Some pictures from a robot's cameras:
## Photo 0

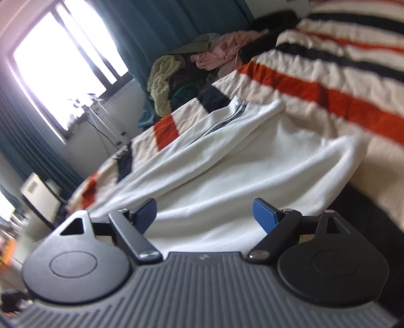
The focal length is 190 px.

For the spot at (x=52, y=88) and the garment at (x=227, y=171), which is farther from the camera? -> The spot at (x=52, y=88).
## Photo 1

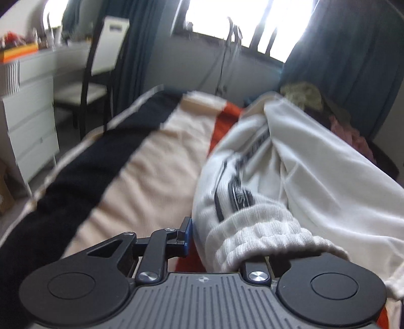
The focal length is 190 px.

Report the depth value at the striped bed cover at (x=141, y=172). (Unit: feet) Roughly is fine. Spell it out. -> One foot.
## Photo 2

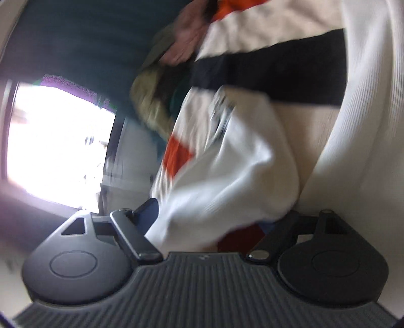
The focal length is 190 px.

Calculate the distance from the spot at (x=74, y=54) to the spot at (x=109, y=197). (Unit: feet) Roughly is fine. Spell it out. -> Four feet.
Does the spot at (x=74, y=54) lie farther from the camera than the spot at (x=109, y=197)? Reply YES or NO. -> NO.
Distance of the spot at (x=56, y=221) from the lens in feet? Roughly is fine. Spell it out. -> Four feet.
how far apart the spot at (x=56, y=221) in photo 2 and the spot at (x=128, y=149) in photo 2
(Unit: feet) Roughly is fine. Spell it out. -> Four feet.
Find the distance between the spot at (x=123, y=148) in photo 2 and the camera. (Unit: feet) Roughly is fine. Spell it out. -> Five feet.
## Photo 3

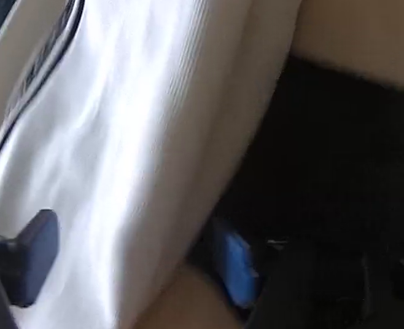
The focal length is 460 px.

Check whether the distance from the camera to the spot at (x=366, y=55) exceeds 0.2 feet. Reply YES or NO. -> YES.
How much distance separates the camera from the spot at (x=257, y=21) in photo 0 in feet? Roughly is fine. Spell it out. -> Five feet.
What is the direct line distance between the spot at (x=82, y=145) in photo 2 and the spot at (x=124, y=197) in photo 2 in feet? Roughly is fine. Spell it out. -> Two feet.
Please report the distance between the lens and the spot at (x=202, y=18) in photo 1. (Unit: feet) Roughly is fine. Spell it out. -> Four feet.
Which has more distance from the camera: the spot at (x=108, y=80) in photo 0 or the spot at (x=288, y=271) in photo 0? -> The spot at (x=108, y=80) in photo 0.
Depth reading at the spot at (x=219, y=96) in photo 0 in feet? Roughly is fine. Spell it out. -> Two feet.
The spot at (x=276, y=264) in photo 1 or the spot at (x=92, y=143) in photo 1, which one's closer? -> The spot at (x=276, y=264) in photo 1.
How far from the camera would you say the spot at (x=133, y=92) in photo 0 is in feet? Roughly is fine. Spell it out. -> Five feet.
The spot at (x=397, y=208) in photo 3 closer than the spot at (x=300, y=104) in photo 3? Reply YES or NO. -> YES.
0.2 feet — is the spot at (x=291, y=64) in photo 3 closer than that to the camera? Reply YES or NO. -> NO.
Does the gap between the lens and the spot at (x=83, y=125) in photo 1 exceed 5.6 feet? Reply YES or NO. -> NO.
